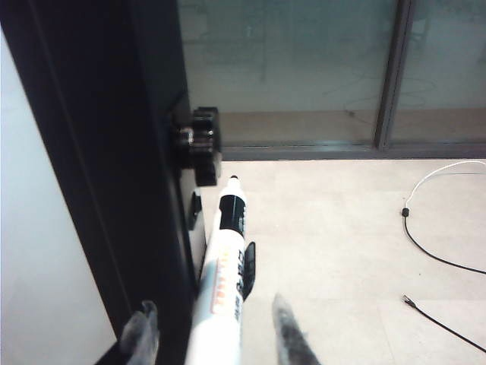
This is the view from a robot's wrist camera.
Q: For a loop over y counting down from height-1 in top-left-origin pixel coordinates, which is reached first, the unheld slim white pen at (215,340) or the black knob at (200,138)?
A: the unheld slim white pen
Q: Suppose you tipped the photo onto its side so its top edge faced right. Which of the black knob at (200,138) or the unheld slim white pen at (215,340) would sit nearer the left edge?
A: the unheld slim white pen
